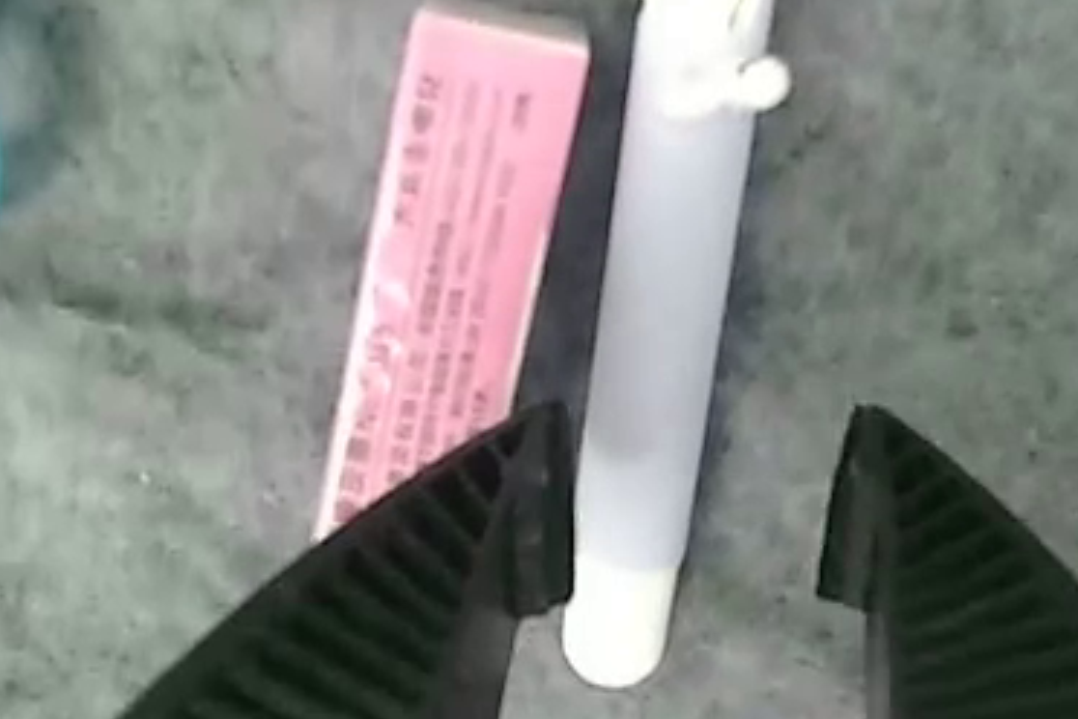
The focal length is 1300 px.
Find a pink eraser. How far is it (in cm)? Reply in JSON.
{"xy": [447, 273], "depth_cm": 12.2}
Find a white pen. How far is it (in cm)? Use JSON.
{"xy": [705, 97], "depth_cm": 12.2}
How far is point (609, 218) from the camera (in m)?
0.132
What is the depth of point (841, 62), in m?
0.127
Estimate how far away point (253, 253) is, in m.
0.132
